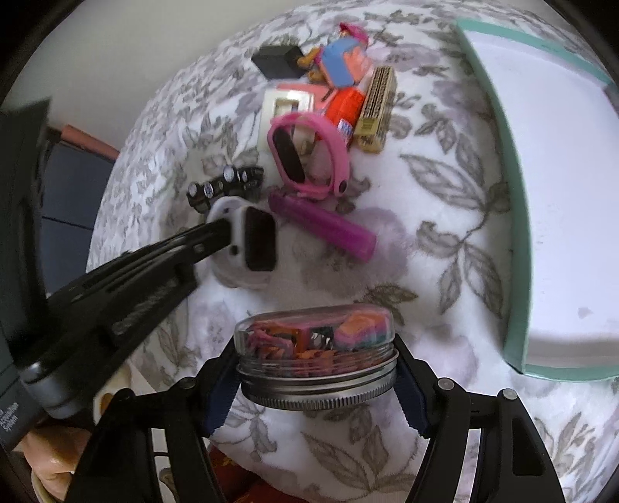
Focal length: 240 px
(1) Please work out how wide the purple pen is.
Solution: 16 millimetres.
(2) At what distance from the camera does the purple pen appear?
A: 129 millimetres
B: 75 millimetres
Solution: A: 129 millimetres
